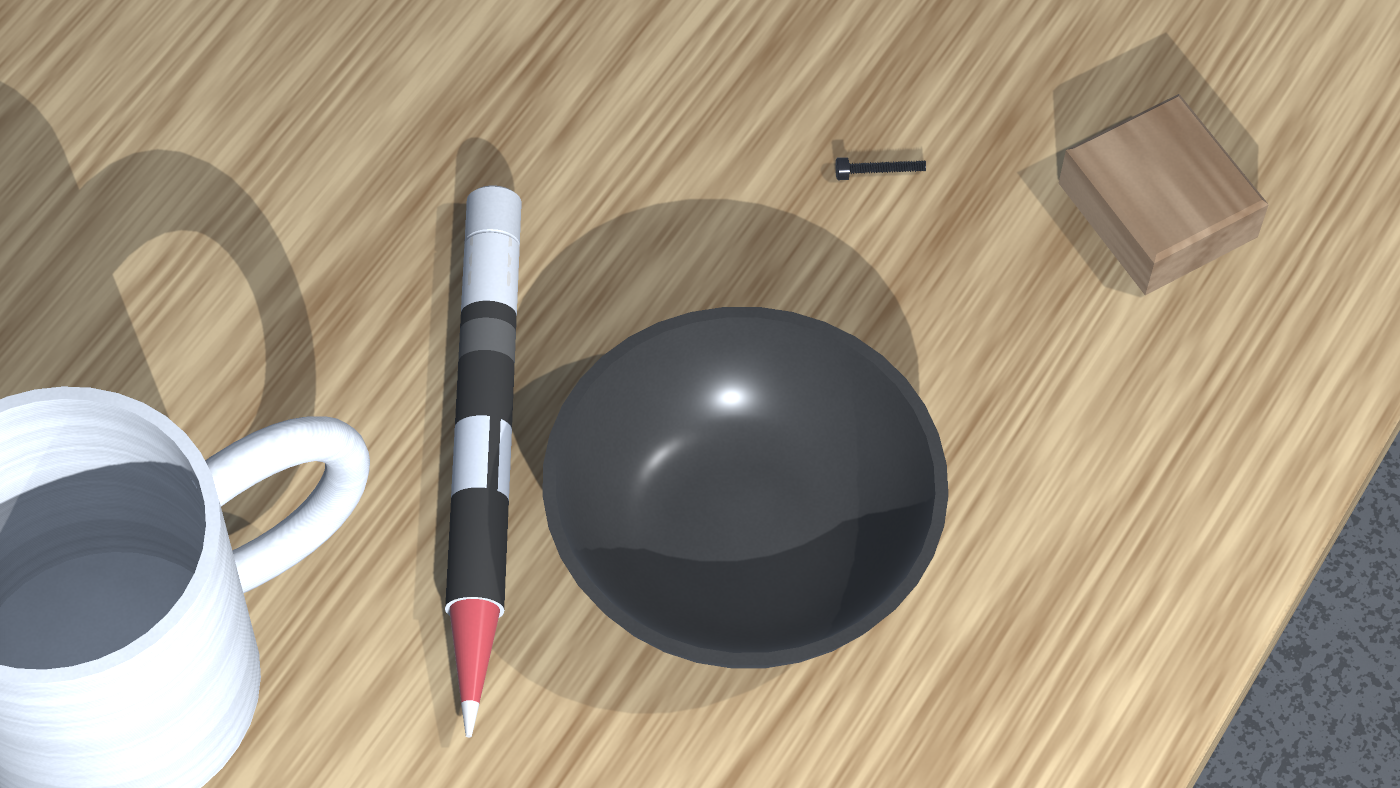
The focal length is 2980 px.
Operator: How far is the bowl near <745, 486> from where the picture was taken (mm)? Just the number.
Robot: 705
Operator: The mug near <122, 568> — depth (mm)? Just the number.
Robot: 691
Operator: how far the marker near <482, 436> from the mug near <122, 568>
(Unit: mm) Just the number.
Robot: 89
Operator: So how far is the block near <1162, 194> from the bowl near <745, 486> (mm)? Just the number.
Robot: 128
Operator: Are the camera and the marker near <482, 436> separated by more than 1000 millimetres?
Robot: no
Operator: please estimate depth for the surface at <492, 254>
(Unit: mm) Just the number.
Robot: 724
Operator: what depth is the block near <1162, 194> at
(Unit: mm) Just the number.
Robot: 732
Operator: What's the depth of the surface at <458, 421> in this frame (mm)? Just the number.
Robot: 705
